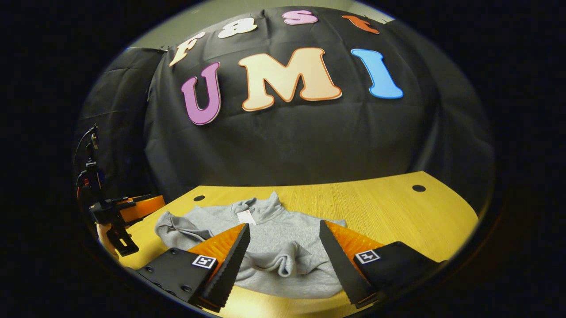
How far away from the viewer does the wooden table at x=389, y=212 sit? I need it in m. It's 0.27 meters away.
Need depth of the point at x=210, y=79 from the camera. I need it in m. 0.47 meters.
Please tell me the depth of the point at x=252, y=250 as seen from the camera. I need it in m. 0.24 meters.
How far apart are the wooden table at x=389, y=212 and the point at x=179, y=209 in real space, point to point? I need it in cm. Roughly 73 centimeters in a straight line.
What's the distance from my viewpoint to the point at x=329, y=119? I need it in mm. 471 millimeters, roughly.
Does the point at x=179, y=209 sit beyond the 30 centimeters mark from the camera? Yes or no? yes
